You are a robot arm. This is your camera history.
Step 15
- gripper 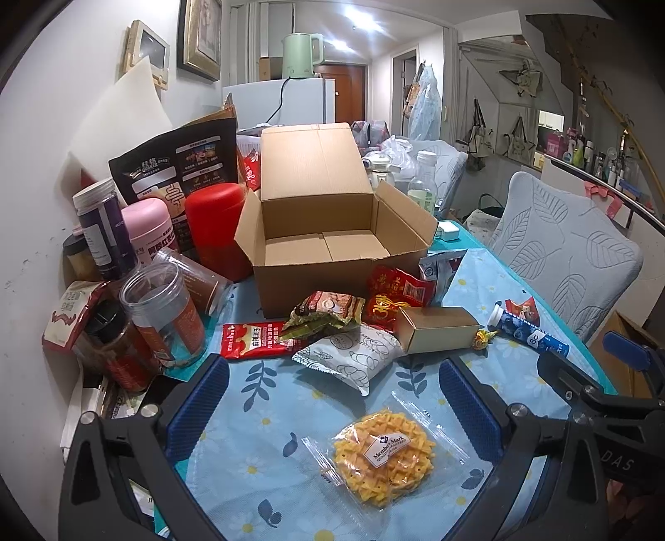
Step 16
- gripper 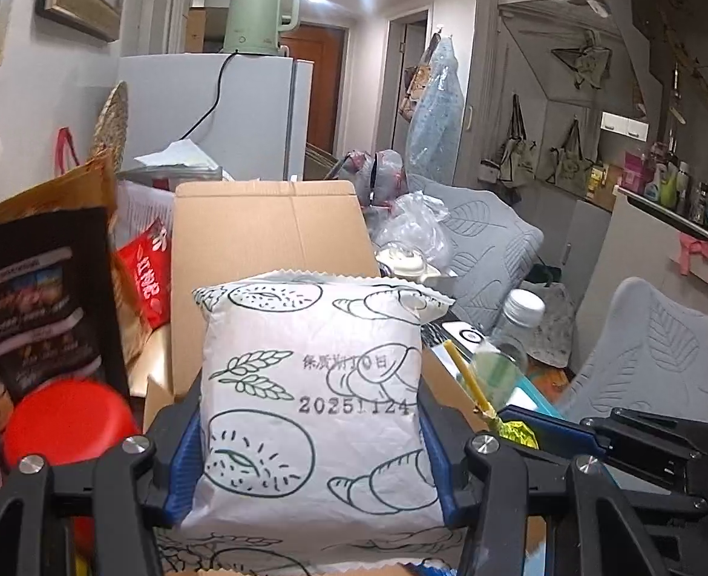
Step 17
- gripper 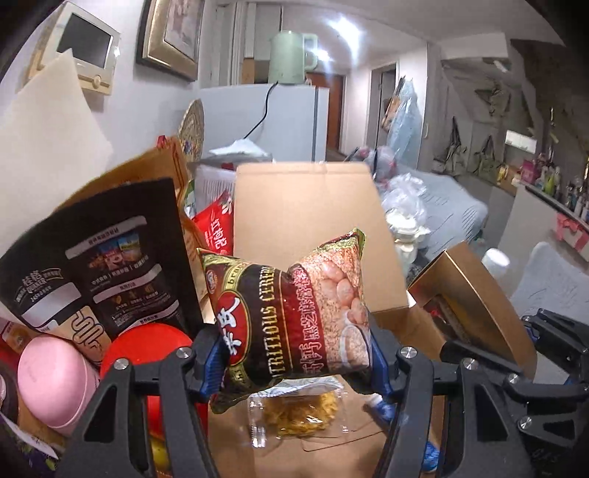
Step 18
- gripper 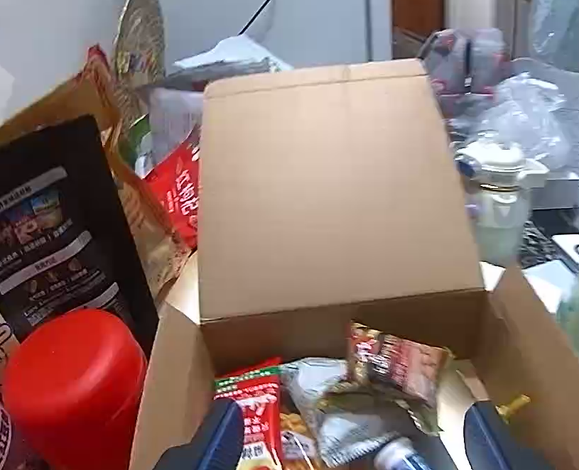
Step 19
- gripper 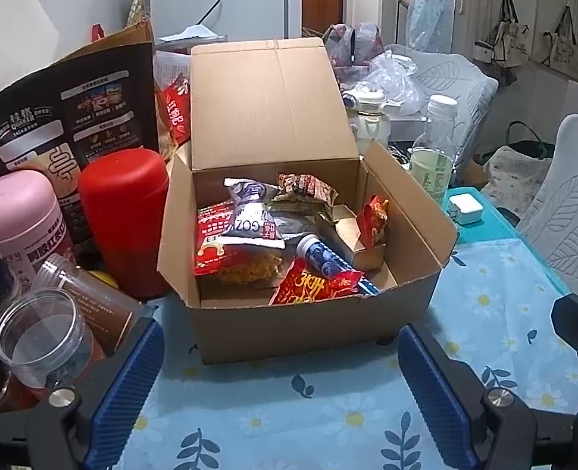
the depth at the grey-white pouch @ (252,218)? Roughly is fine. ~38 cm
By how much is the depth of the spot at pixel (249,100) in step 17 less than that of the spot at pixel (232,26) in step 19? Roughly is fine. 28 cm
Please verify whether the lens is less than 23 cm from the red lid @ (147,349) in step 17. yes
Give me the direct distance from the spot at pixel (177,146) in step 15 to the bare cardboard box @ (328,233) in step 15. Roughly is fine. ~35 cm
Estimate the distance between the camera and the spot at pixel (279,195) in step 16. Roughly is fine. ~43 cm
